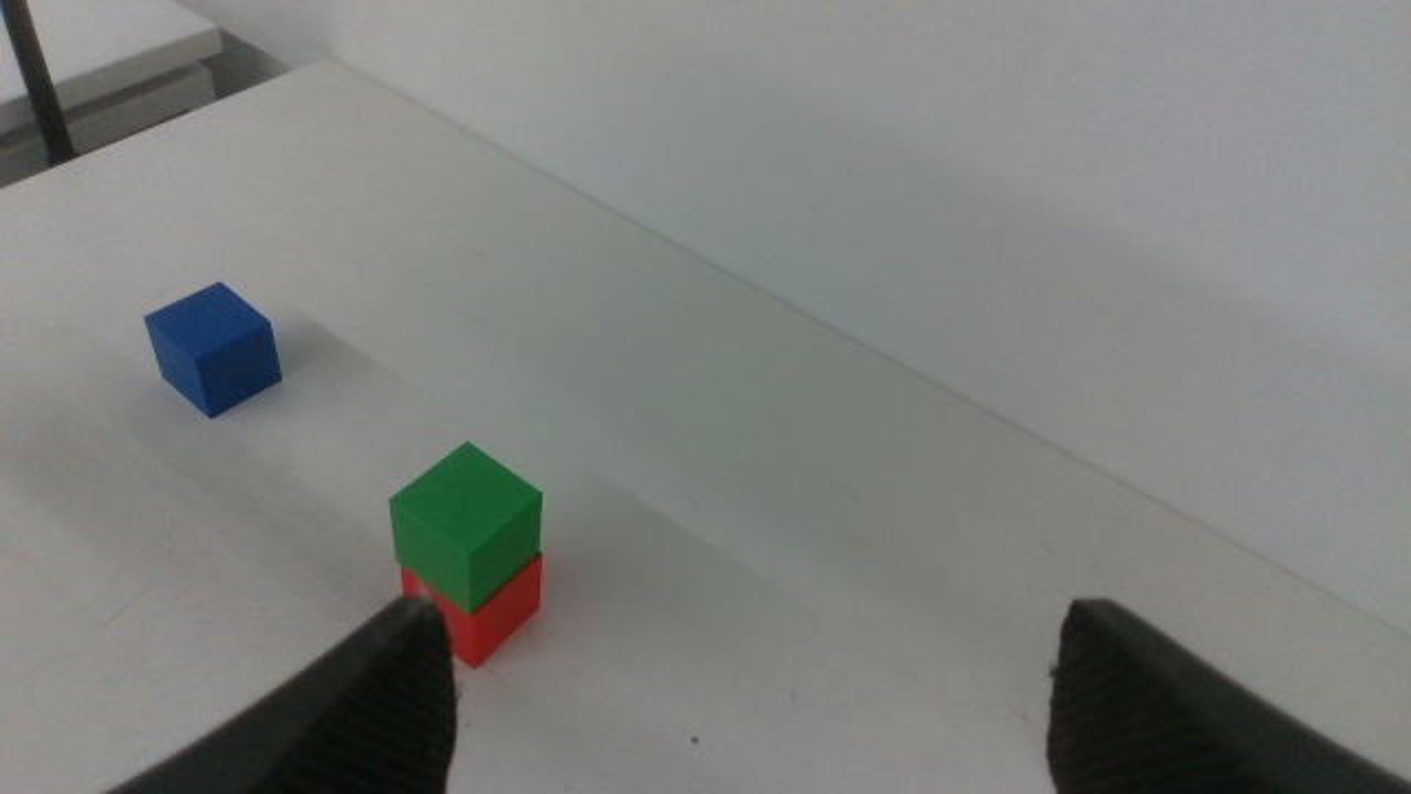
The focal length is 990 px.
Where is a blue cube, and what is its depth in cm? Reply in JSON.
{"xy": [214, 349], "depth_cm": 56.8}
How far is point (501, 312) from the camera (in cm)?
71.4
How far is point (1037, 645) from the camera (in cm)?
58.9
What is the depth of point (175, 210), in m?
0.73
